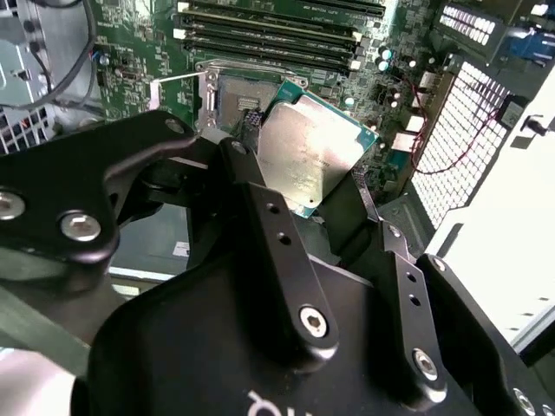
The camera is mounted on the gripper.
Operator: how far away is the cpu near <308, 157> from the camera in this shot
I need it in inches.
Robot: That's 5.9 inches.
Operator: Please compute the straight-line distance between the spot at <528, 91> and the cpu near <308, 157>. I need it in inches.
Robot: approx 5.1 inches
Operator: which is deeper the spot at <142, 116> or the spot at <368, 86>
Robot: I'd go with the spot at <368, 86>.
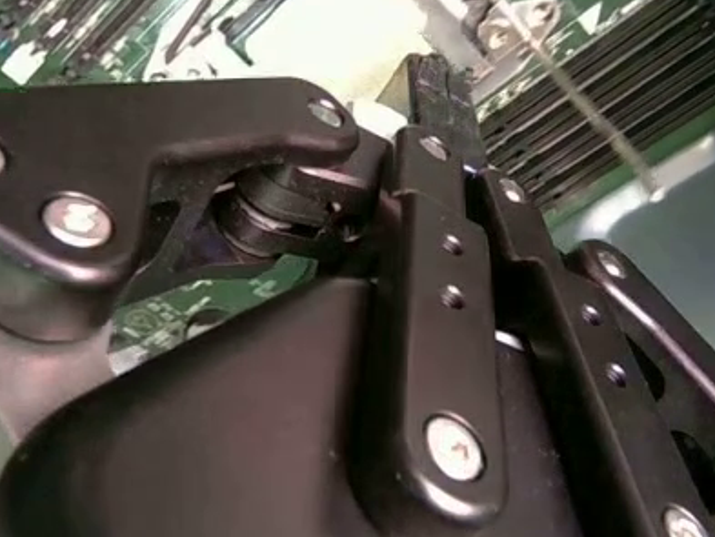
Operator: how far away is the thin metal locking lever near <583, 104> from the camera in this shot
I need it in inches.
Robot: That's 8.0 inches.
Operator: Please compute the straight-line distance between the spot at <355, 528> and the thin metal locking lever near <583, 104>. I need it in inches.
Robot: approx 6.6 inches
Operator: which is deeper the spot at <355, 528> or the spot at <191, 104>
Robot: I'd go with the spot at <191, 104>.
